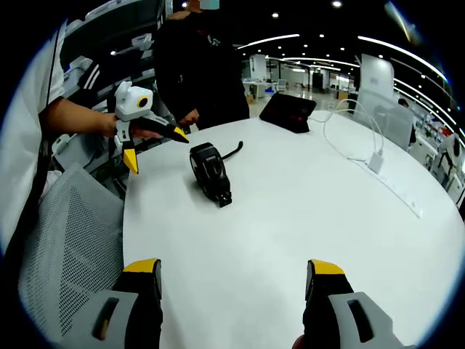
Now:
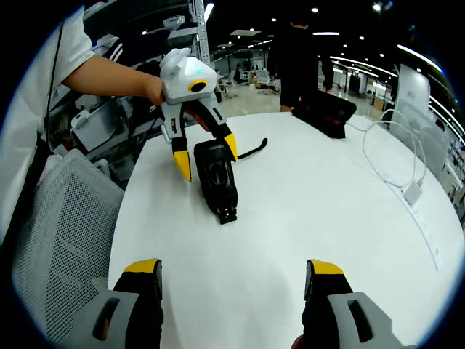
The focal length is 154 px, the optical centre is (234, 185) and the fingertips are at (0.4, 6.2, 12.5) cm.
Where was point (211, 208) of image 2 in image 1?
[210, 196]
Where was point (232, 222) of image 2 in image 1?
[228, 205]
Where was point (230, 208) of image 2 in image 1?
[225, 194]
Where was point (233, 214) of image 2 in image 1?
[229, 197]
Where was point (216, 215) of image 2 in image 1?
[214, 201]
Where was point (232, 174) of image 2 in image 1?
[223, 167]
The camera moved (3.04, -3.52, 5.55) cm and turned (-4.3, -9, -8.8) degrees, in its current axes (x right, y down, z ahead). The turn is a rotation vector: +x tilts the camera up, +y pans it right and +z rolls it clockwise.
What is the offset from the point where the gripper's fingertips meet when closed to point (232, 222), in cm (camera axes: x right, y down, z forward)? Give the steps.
Match in image 1: (228, 205)
Lens distortion: small
Corrected for the turn = (228, 205) rotated by (4.3, 9, 8.8) degrees = (250, 194)
Shift in y = 194 - 222 = -28 px
Pixels from centre = 194 - 185 = 9 px
Depth = (focal length × move down - pixels from centre × move ahead) / shift = (154 × (-3.52) - 9 × 5.55) / (-28) = (-542.08 - 49.95) / (-28) = -592.03 / (-28) = 21.1 cm
Right of the camera ≈ -0.4 cm
Down from the camera ≈ 5.3 cm
From the fingertips = (right, down, depth) - fingertips = (-0.4, 5.3, 21.1) - (0.4, 6.2, 12.5) = (-0.8, -0.9, 8.6) cm
Between the fingers? no
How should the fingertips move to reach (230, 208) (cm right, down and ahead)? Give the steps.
Match in image 1: (225, 194)
Lens distortion: small
Corrected for the turn = (225, 194) rotated by (4.3, 9, 8.8) degrees = (249, 183)
Shift in y = 183 - 208 = -25 px
Pixels from centre = 183 - 185 = -2 px
Depth = (focal length × move down - pixels from centre × move ahead) / shift = (154 × (-3.52) - (-2) × 5.55) / (-25) = (-542.08 - (-11.1)) / (-25) = -530.98 / (-25) = 21.2 cm
Right of the camera = (x - centre x) × depth / focal length = (230 - 234) × 21.2 / 154 = -0.6 cm
Down from the camera = (y - centre y) × depth / focal length = (208 - 185) × 21.2 / 154 = 3.2 cm
From the fingertips = (right, down, depth) - fingertips = (-0.6, 3.2, 21.2) - (0.4, 6.2, 12.5) = (-1.0, -3.0, 8.7) cm
Between the fingers? no
